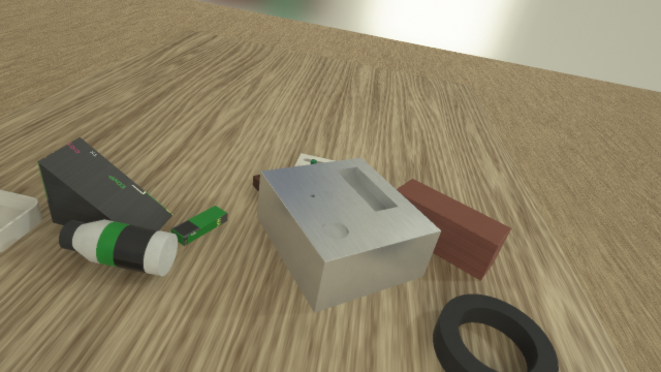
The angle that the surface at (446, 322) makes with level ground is 0°.
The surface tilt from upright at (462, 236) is 0°.
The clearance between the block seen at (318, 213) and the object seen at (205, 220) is 3.8 centimeters.
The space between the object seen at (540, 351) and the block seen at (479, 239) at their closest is 4.9 centimeters.
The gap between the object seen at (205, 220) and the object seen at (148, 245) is 1.7 centimeters.
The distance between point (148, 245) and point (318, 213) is 17.4 centimeters.
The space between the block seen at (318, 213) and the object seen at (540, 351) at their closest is 5.3 centimeters.
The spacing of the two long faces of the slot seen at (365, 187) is 3.3 centimeters.
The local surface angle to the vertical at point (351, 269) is 0°.
